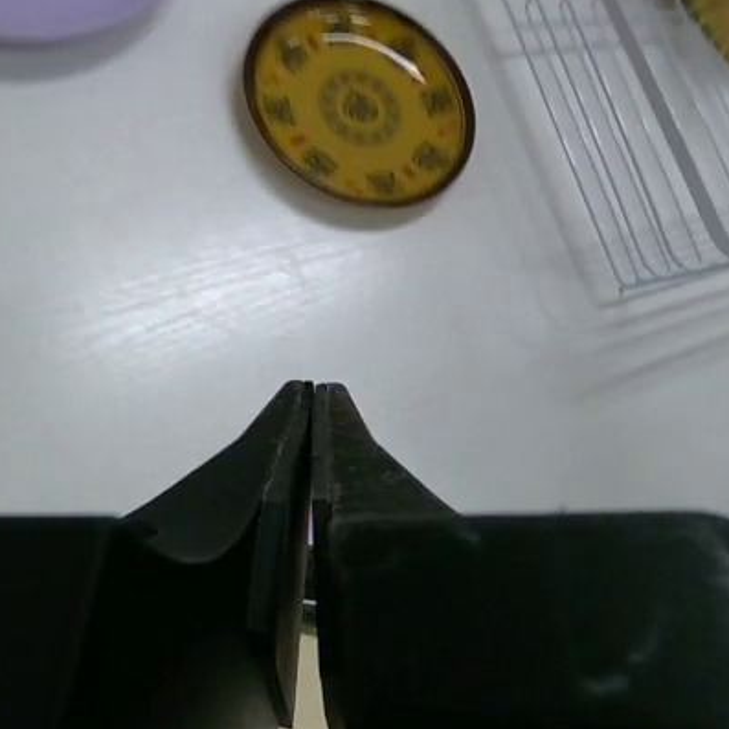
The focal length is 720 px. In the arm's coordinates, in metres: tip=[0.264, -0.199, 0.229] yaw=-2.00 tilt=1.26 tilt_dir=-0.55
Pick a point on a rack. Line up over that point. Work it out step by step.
Rack: pixel (691, 177)
Spot straight below the gripper: (176, 498)
Gap right in the image ≈ 0.248 m
Gap up in the image ≈ 0.164 m
Image right, in the arm's axes = (cos(yaw), sin(yaw)) = (cos(-2.00), sin(-2.00)) = (-0.416, -0.909)
Image up, in the arm's axes = (-sin(yaw), cos(yaw)) = (0.909, -0.416)
Move = gap right · image right + gap up · image up = 0.248 · (-0.416, -0.909) + 0.164 · (0.909, -0.416) = (0.046, -0.294) m
Target = tip + move = (0.264, -0.199) + (0.046, -0.294) = (0.310, -0.493) m
Length of the move = √(0.046² + (-0.294)²) = 0.298 m
Lined up to begin with (within 0.02 m)? 0.298 ≥ 0.02, so no
